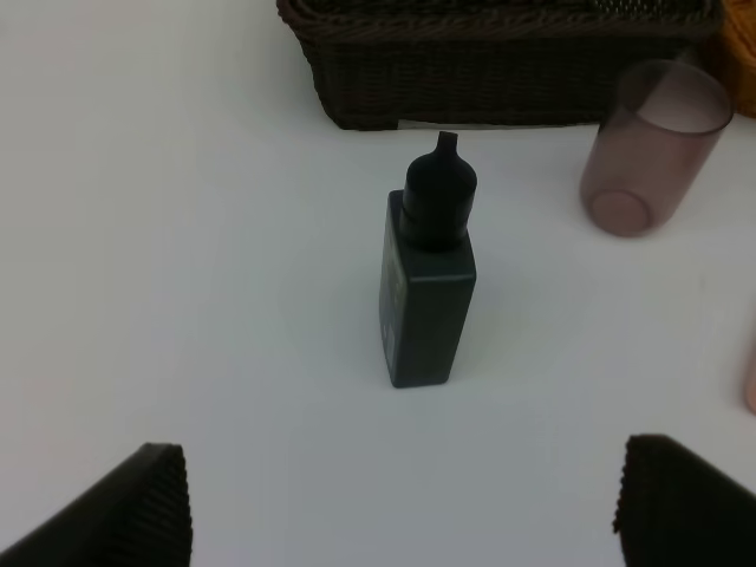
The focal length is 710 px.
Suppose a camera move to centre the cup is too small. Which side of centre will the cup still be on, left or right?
right

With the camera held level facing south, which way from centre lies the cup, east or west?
west

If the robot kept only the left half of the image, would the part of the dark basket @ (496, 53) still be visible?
no

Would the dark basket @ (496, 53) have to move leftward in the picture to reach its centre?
yes

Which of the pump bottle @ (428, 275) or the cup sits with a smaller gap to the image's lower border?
the pump bottle

